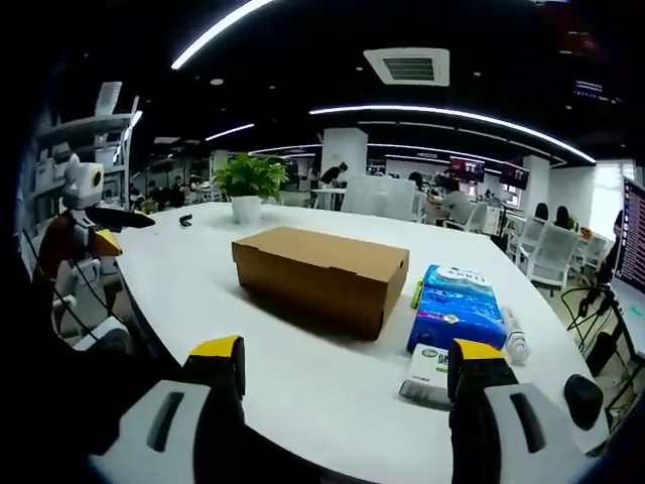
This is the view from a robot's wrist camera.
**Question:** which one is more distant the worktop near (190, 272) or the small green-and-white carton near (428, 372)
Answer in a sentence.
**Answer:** The worktop is further.

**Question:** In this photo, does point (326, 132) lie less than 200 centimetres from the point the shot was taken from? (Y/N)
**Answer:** N

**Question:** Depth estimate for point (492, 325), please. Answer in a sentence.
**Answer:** That's 21.0 centimetres.

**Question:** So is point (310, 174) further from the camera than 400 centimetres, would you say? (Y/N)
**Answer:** Y

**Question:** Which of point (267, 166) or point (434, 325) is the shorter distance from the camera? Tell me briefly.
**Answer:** Closer: point (434, 325)

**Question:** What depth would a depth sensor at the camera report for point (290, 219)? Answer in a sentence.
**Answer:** The depth is 104.9 centimetres.

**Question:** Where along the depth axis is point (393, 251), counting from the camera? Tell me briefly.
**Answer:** 36.3 centimetres.

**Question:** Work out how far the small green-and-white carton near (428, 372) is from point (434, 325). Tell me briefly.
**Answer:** Looks like 6.4 centimetres.

